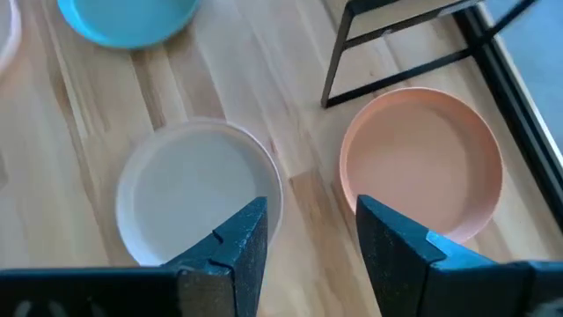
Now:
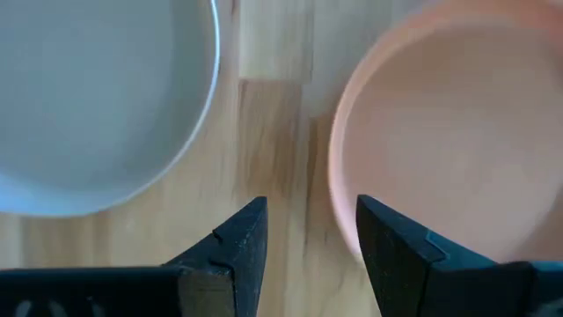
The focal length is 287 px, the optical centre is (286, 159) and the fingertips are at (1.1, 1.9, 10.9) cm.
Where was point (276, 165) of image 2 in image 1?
[322, 213]
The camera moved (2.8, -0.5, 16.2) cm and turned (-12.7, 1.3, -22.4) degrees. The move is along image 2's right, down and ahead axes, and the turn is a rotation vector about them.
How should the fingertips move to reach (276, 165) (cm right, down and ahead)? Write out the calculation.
In image 1: (322, 213)
Lens distortion: small
With the camera's turn undone = (322, 213) rotated by (12.7, -1.3, 22.4) degrees = (304, 158)
Disparity in x = 304 − 276 = 28 px
Pixels from centre = 304 − 286 = 18 px
Depth = (focal length × move right − pixels from centre × move ahead) ÷ disparity = (287 × 2.8 − 18 × 16.2) ÷ 28 = (803.6 − 291.6) ÷ 28 = 512 ÷ 28 = 18.3 cm
Right of the camera = (x − centre x) × depth ÷ focal length = (276 − 286) × 18.3 ÷ 287 = -0.6 cm
Down from the camera = (y − centre y) × depth ÷ focal length = (165 − 159) × 18.3 ÷ 287 = 0.4 cm
From the fingertips = (right, down, depth) − fingertips = (-0.6, 0.4, 18.3) − (1.1, 1.9, 10.9) = (-1.7, -1.5, 7.4) cm
Is that point where the fingertips would close? no
